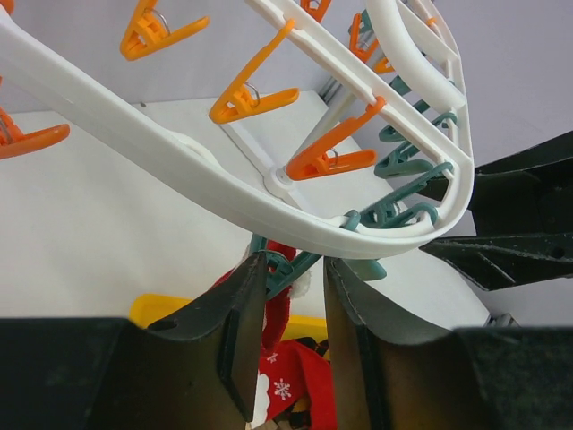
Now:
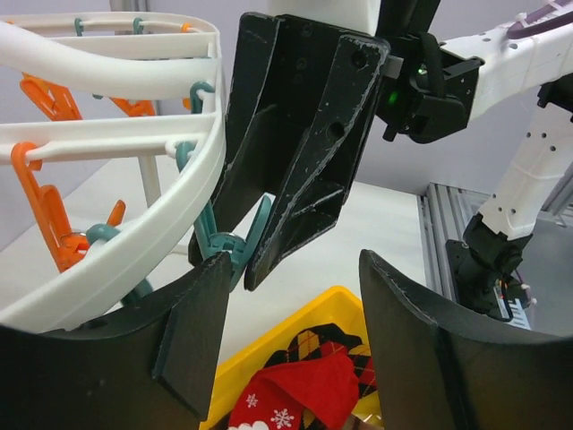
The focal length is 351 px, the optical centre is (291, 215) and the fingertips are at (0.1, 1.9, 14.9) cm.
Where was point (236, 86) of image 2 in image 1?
[537, 149]
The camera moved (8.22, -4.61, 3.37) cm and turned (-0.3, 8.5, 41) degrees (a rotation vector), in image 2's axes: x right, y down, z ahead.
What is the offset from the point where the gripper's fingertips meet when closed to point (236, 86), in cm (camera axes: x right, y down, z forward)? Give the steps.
In image 1: (537, 149)
Lens distortion: small
With the camera's turn undone = (537, 149) rotated by (0.3, -8.5, -41) degrees = (377, 34)
Disparity in x = 377 − 236 = 141 px
Pixels from centre = 377 − 291 = 86 px
Depth = (focal length × move right − pixels from centre × move ahead) ÷ disparity = (351 × 8.22 − 86 × 3.37) ÷ 141 = (2885.22 − 289.82) ÷ 141 = 2595.4 ÷ 141 = 18.4 cm
Right of the camera = (x − centre x) × depth ÷ focal length = (236 − 291) × 18.4 ÷ 351 = -2.9 cm
Down from the camera = (y − centre y) × depth ÷ focal length = (86 − 215) × 18.4 ÷ 351 = -6.8 cm
From the fingertips = (right, down, depth) − fingertips = (-2.9, -6.8, 18.4) − (0.1, 1.9, 14.9) = (-3.0, -8.7, 3.5) cm
Is that point where the fingertips would close? no
